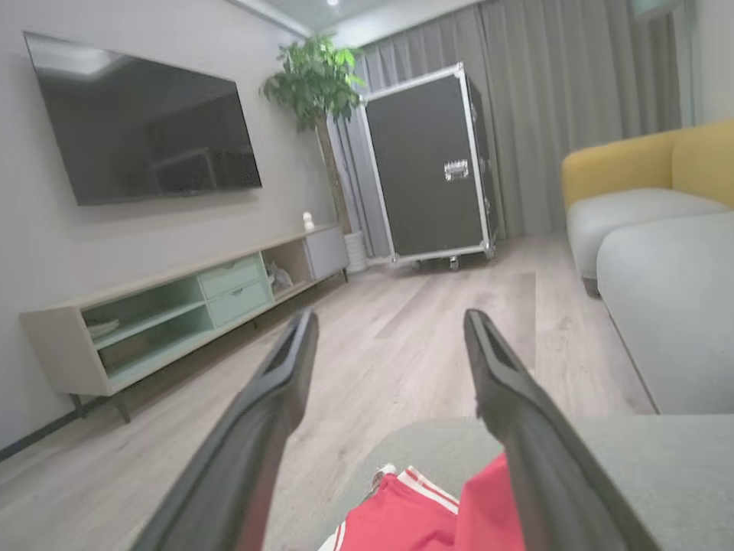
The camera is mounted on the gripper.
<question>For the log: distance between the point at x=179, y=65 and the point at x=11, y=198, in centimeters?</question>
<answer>about 128.3cm</answer>
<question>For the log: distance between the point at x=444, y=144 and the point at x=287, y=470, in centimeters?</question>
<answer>about 218.0cm</answer>
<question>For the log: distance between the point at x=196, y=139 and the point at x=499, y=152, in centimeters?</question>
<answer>about 251.0cm</answer>
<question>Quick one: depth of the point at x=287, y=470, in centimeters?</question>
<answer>about 100.9cm</answer>
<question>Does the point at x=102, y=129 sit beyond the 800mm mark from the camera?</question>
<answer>yes</answer>
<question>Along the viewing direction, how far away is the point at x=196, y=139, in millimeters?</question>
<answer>about 2294mm</answer>
